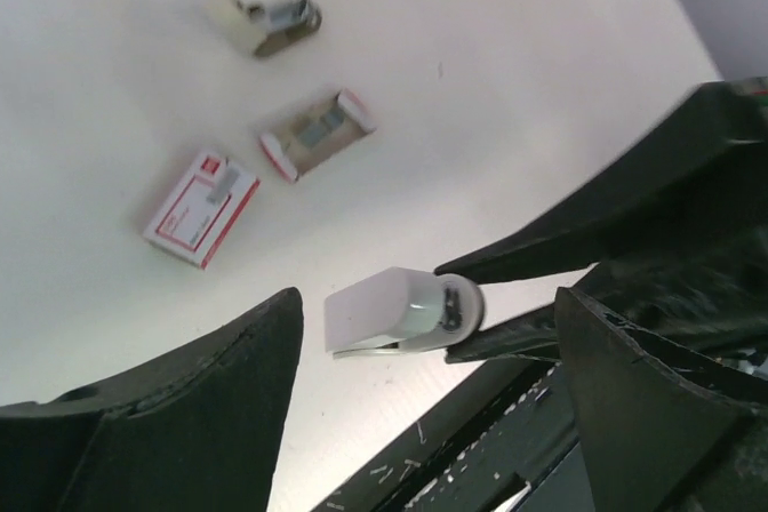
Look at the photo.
the box located at (191, 223) aperture needed (millimeters): 40
longest extent of the box located at (191, 223) (millimeters): 67
